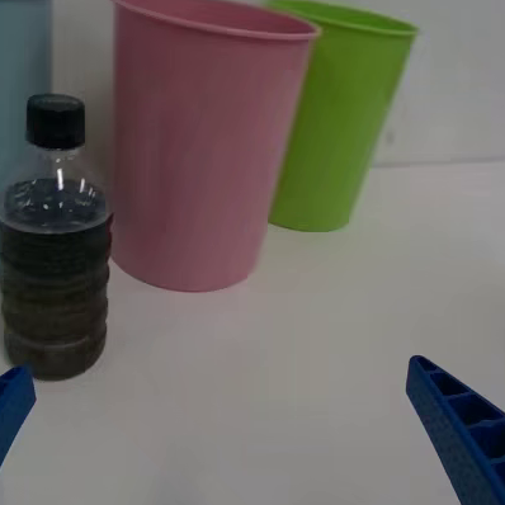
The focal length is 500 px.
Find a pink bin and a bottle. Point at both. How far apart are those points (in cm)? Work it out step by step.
Pink bin: at (204, 136), depth ≈ 35.9 cm
Bottle: at (56, 240), depth ≈ 27.6 cm
Gap in the image plane ≈ 10.8 cm
Depth gap = 35.9 - 27.6 = 8.3 cm
Total distance = sqrt(gap in the image plane^2 + depth gap^2) = sqrt(10.8^2 + 8.3^2) = 13.6 cm
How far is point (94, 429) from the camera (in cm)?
30.0
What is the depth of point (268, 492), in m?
0.276
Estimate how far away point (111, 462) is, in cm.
28.1
